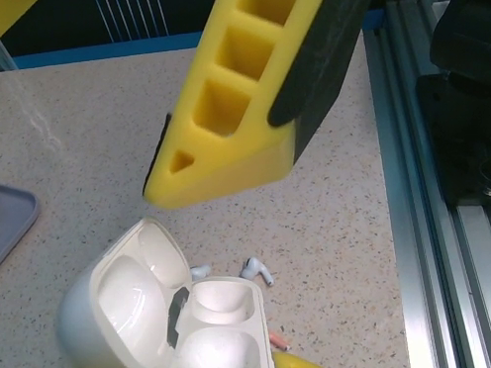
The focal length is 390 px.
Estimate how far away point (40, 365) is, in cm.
35.2
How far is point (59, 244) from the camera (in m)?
0.436
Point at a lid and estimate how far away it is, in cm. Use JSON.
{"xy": [118, 336], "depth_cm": 5.7}
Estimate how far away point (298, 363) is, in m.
0.080
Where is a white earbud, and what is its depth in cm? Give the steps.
Position in the image: (254, 267)
Endpoints: (244, 266), (271, 274)
Size in the image = sqrt((271 - 244)^2 + (274 - 266)^2) = 28 px
Real size ≈ 2.5 cm
Depth = focal length * real size / size in the image = 390 * 2.5 / 28 = 34.8 cm
